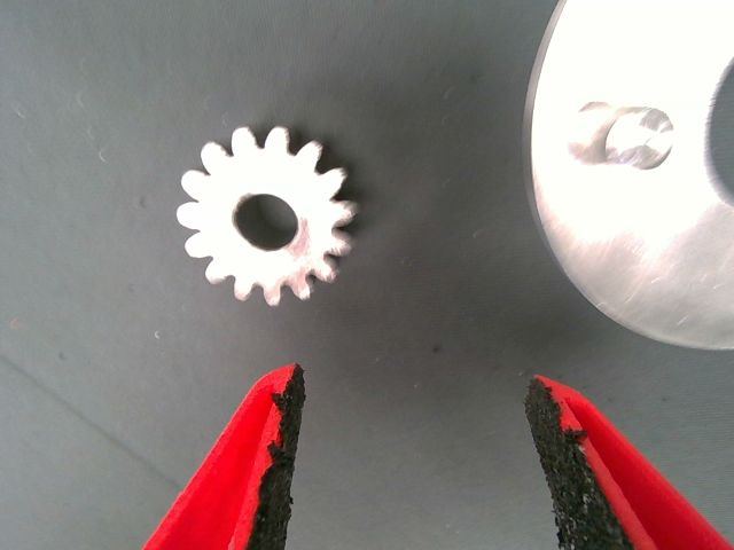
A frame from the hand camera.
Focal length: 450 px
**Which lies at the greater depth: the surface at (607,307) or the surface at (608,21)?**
The surface at (607,307).

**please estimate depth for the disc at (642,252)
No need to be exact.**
12 cm.

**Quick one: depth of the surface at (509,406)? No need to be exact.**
15 cm.

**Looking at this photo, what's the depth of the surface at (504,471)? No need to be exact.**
16 cm.

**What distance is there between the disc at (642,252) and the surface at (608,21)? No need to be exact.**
6 cm.

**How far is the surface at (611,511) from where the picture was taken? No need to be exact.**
6 cm.

